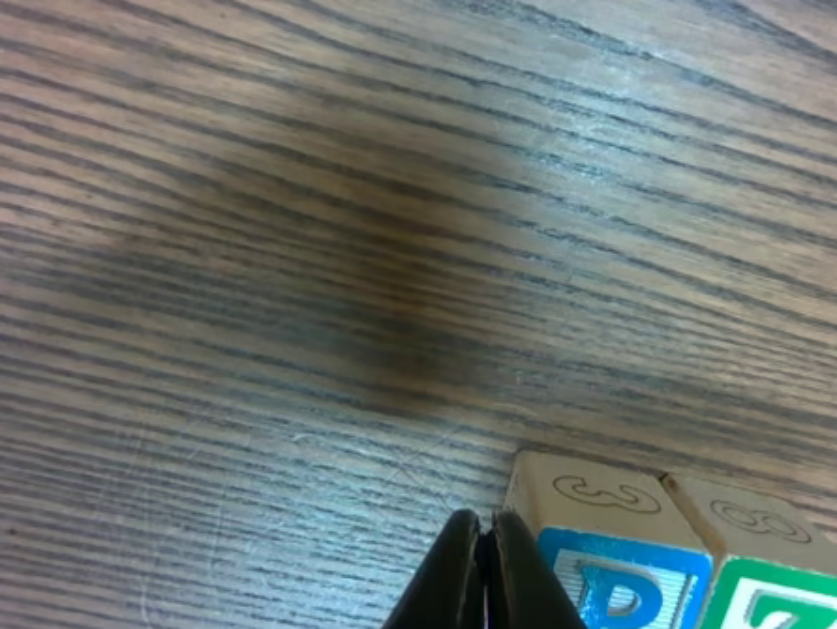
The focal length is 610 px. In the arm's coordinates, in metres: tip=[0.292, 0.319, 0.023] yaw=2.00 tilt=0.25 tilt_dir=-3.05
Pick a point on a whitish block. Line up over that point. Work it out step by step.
Whitish block: at (620, 541)
Spot straight below the gripper: (469, 463)
Error right in the picture ≈ 0.022 m
Error up in the picture ≈ 0.000 m
Picture right, in the arm's axes = (cos(yaw), sin(yaw)) = (cos(2.00), sin(2.00)) = (-0.416, 0.909)
Picture up, in the arm's axes = (-sin(yaw), cos(yaw)) = (-0.909, -0.416)
Move = error right × picture right + error up × picture up = 0.022 × (-0.416, 0.909) + 0.000 × (-0.909, -0.416) = (-0.009, 0.020) m
New position = tip + move = (0.292, 0.319) + (-0.009, 0.020) = (0.283, 0.339) m
Length of the move = √((-0.009)² + 0.020²) = 0.022 m
Lined up before moving (within 0.02 m)? 0.022 ≥ 0.02, so no
